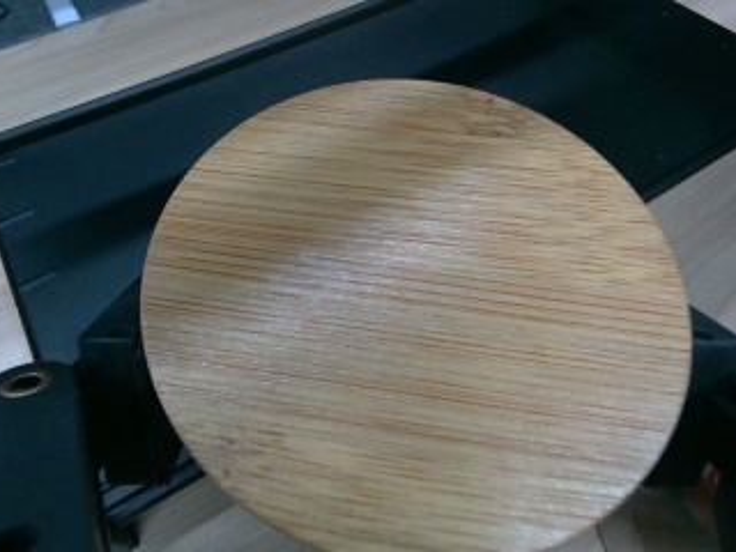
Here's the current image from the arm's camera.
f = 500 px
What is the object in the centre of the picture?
It is a round, flat wooden piece with a striped grain, like a bamboo lid or coaster.
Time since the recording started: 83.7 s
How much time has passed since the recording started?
83.7 seconds
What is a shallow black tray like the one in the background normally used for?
It is normally used for holding or carrying items and keeping them together.
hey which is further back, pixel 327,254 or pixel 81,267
pixel 81,267
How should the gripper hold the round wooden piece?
Grip it gently but firmly by its opposite edges and keep it level so it doesn't slip or get scratched.
